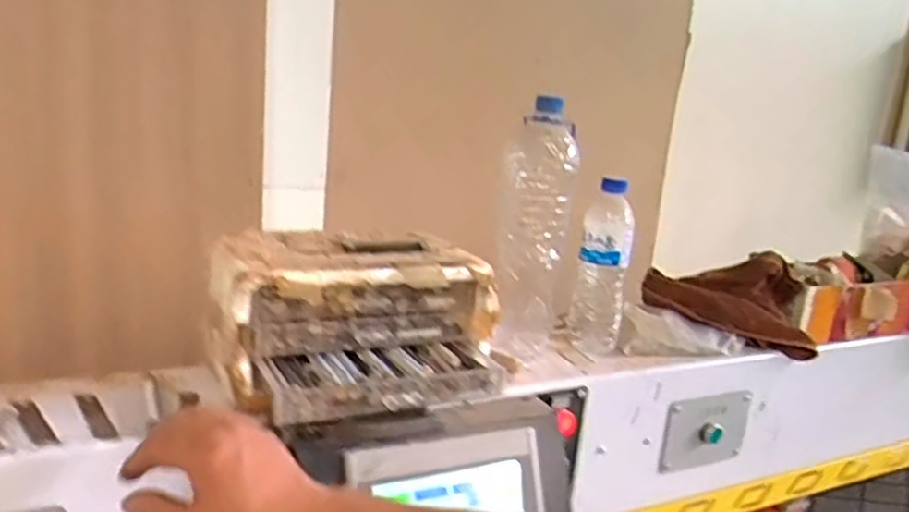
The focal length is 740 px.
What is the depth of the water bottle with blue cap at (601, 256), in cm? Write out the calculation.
Edge pixels: (618, 177), (588, 354)
Real span ≈ 22.6 cm
Span in pixels = √((618 - 588)² + (354 - 177)²) = 180 px
Distance from the camera = focal length × real span / span in pixels = 740 × 22.6 / 180 = 92.9 cm
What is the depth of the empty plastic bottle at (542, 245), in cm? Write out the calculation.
Edge pixels: (551, 94), (510, 355)
Real span ≈ 31.1 cm
Span in pixels = √((551 - 510)² + (355 - 94)²) = 264 px
Distance from the camera = focal length × real span / span in pixels = 740 × 31.1 / 264 = 87.2 cm
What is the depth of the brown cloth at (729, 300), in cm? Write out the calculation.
Edge pixels: (642, 283), (817, 351)
Real span ≈ 26.3 cm
Span in pixels = √((817 - 642)² + (351 - 283)²) = 188 px
Distance from the camera = focal length × real span / span in pixels = 740 × 26.3 / 188 = 103.5 cm
